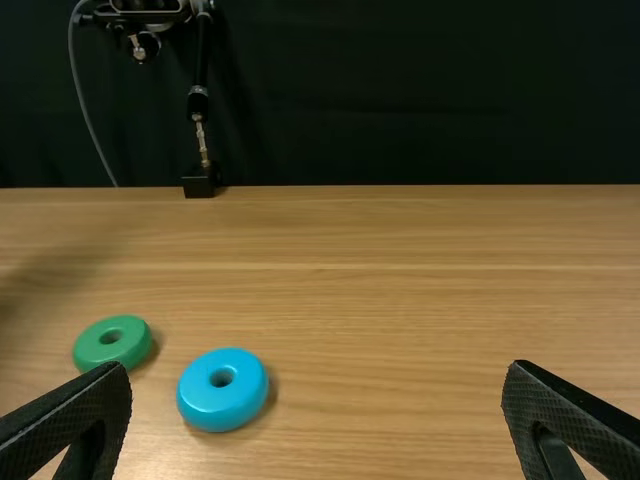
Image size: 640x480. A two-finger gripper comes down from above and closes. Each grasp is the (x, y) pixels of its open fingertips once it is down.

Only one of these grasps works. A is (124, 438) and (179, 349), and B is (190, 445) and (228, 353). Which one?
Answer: B

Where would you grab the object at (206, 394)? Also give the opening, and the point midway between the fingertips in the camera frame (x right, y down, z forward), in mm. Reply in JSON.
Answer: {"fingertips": [[163, 415], [281, 377]], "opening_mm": 84, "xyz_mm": [-63, 110, 275]}

